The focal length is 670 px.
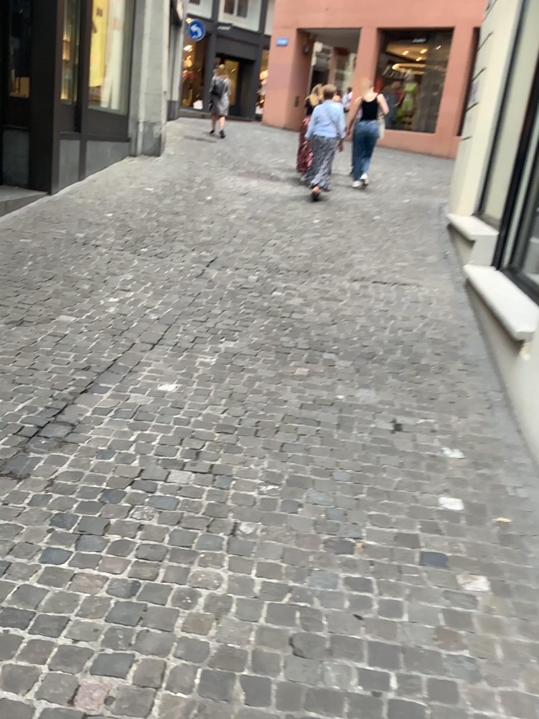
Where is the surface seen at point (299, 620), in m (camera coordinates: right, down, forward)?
(0.09, 0.77, 1.99)

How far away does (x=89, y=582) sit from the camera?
2.04 meters

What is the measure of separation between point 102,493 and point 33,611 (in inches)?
26.4

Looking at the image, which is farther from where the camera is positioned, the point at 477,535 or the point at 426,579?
the point at 477,535

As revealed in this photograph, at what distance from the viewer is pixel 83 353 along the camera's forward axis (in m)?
3.88

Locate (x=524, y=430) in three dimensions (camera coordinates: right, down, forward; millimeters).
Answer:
(1280, 354, 3377)

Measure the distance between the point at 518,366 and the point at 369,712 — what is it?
2441mm

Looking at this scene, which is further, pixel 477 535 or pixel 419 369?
pixel 419 369

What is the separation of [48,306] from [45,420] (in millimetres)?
1597

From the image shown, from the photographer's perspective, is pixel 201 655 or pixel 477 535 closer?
pixel 201 655

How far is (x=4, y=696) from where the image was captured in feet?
5.30

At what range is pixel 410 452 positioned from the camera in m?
3.13

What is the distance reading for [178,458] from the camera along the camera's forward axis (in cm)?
286

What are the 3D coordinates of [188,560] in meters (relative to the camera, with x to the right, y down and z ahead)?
(-0.26, 0.66, 2.21)

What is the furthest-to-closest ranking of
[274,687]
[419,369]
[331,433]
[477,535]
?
[419,369] → [331,433] → [477,535] → [274,687]

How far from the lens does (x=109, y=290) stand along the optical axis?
489cm

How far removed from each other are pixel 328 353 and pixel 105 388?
147cm

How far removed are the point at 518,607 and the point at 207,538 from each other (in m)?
1.04

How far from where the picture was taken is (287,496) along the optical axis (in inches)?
105

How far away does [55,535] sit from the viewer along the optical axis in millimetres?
2265

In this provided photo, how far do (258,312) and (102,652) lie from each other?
329 centimetres

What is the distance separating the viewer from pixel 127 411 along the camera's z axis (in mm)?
3253

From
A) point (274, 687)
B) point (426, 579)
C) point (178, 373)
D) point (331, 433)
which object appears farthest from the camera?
point (178, 373)
